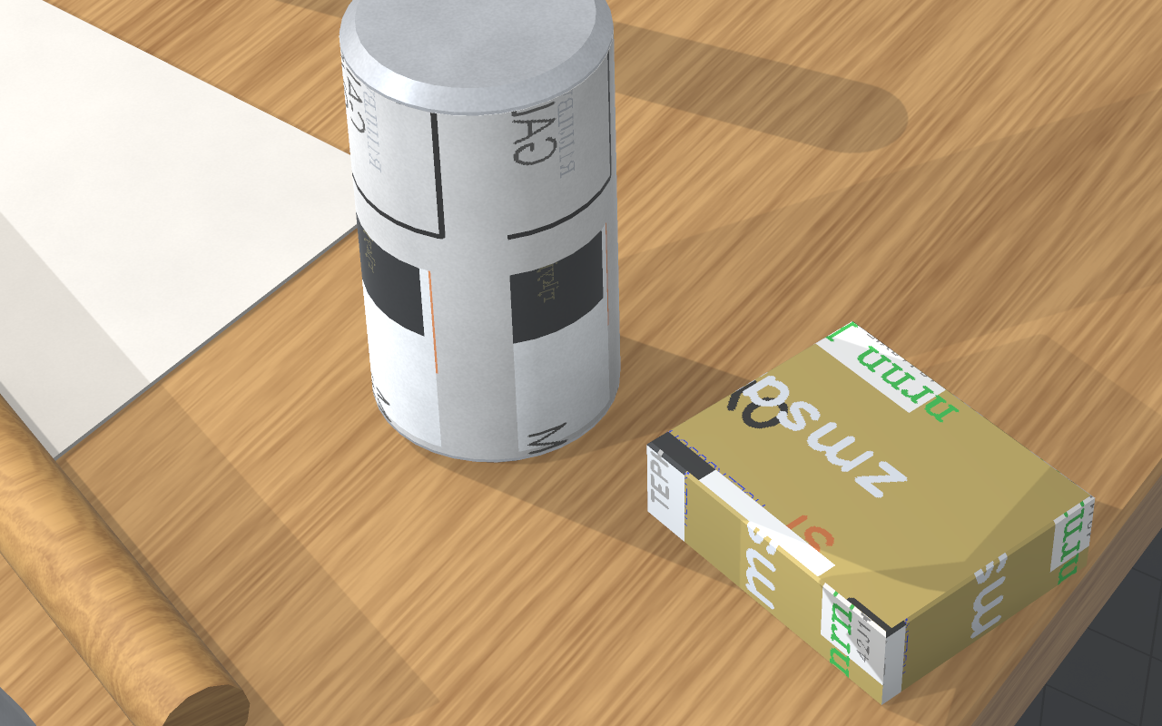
For this image, determine the depth of the surface at column 525, row 600.
[A] 1282 mm
[B] 759 mm
[C] 266 mm
[D] 450 mm

B

Find the depth of the can at column 486, row 218.
[A] 210 mm
[B] 319 mm
[C] 734 mm
[D] 484 mm

C

Does the camera see the surface at column 988, row 15 at a greater distance than the box at column 869, row 509?
[A] No
[B] Yes

B

Please tell me the depth of the surface at column 900, row 371 as seen from the camera.
[A] 780 mm
[B] 3067 mm
[C] 1547 mm
[D] 393 mm

A

What's the distance to the surface at column 66, row 534 from the camera position?
[A] 372 mm
[B] 742 mm
[C] 2953 mm
[D] 1480 mm

B

Distance from the surface at column 825, row 503 to the surface at column 900, row 371?
[A] 97 mm
[B] 52 mm

B

Could you estimate how far the surface at column 227, row 527 is from the camera?
[A] 532 mm
[B] 1678 mm
[C] 1144 mm
[D] 780 mm

D

please estimate depth for the surface at column 825, row 503
[A] 746 mm
[B] 1267 mm

A

